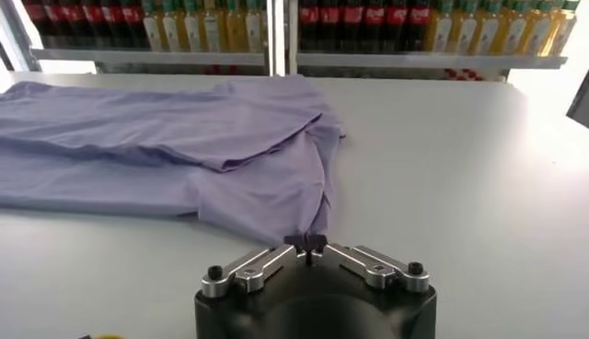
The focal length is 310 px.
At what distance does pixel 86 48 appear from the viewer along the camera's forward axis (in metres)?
1.109

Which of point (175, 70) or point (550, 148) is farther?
point (175, 70)

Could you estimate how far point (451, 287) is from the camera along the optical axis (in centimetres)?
20.8

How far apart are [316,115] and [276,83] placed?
0.539 ft

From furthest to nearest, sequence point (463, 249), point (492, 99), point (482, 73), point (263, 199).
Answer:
point (482, 73) → point (492, 99) → point (263, 199) → point (463, 249)

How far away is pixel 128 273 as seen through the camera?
22.0cm

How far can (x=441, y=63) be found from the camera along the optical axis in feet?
3.300

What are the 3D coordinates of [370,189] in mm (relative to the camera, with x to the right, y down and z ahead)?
(72, 16, 301)

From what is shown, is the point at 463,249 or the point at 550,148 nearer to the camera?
the point at 463,249

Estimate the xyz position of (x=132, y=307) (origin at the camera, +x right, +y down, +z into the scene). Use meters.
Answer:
(-0.108, 0.087, 0.198)

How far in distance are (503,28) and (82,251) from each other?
3.951 feet

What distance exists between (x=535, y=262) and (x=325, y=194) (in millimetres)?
169

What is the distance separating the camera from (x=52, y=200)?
0.920 feet

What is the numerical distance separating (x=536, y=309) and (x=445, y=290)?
54mm

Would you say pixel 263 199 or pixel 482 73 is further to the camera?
pixel 482 73

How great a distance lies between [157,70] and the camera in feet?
4.323

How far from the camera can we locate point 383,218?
26.5cm

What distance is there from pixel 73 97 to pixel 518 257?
2.089ft

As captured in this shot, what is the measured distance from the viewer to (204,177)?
0.307m

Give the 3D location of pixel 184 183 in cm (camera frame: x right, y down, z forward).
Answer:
(-11.2, 1.0, 30.2)

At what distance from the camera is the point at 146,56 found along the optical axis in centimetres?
108.9

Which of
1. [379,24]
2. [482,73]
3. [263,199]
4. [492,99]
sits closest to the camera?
[263,199]

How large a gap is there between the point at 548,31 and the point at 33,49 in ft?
5.851
